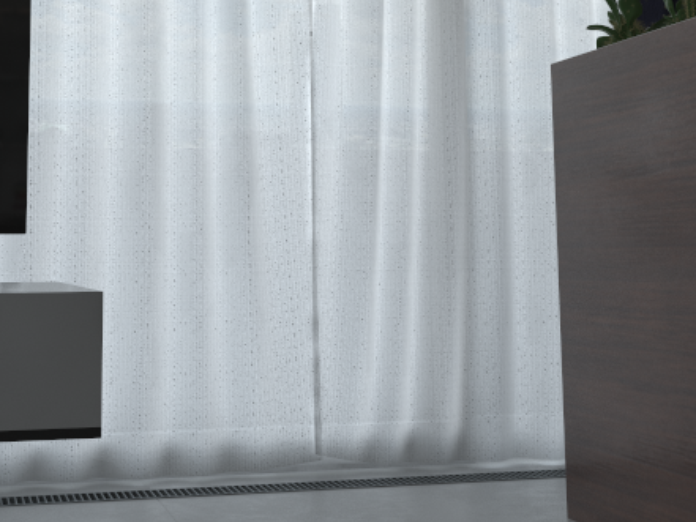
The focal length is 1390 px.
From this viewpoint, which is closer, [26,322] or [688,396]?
[26,322]

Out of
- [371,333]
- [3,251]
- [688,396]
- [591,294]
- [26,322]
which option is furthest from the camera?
[371,333]

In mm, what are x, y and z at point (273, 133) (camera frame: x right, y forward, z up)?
(-194, 3648, 333)

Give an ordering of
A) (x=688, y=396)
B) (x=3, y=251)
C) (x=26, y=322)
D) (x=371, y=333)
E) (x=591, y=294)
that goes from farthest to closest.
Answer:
(x=371, y=333)
(x=3, y=251)
(x=591, y=294)
(x=688, y=396)
(x=26, y=322)

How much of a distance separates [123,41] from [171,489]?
112cm

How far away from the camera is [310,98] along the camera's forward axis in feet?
12.0

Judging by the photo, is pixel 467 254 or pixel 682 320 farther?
pixel 467 254

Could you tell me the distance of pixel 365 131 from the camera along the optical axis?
3670mm

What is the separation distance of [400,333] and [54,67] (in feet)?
3.70

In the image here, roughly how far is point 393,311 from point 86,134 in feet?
3.04

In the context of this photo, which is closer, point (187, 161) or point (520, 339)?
point (187, 161)

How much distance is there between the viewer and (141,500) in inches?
130

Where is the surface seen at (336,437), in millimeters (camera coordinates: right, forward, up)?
(-30, 3688, -445)

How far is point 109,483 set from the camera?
3550mm

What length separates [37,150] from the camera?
344 centimetres

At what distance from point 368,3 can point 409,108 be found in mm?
300

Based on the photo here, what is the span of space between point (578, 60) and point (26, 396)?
4.81 ft

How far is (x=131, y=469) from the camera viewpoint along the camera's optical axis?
11.6 feet

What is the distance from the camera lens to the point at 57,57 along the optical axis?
349cm

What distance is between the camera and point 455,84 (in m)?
3.74

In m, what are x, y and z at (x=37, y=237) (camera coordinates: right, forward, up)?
(-0.77, 3.45, 0.06)

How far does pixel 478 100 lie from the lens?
381cm

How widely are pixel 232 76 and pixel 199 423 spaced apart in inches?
34.5
